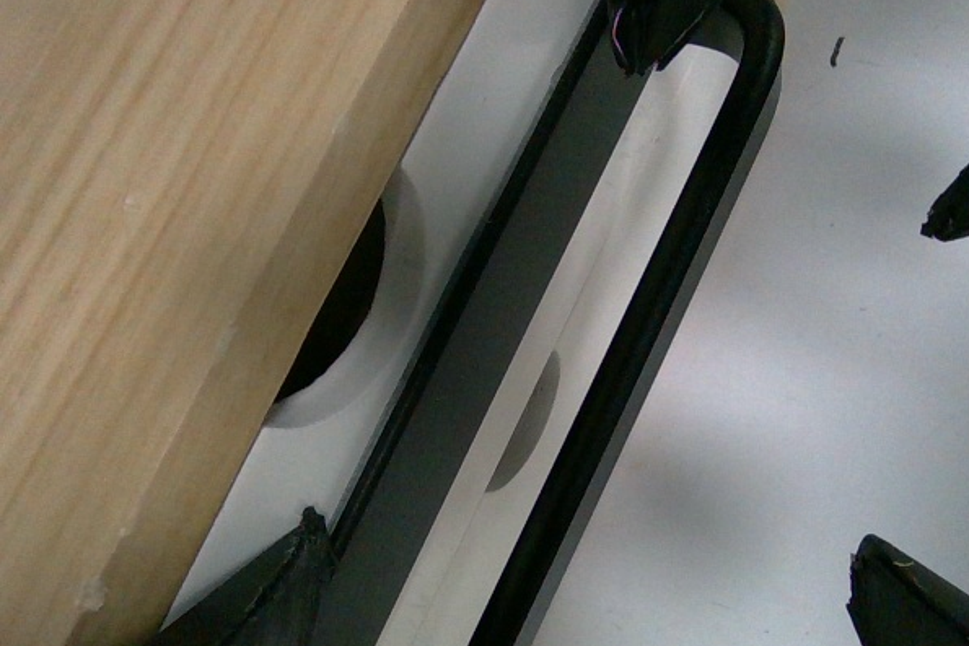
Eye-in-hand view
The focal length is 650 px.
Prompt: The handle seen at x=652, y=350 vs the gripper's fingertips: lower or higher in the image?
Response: higher

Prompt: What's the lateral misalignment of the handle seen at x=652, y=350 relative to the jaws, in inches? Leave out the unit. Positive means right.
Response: +0.5

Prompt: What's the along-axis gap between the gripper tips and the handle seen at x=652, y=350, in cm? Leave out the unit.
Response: 2.2

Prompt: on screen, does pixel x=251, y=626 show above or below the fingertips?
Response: below

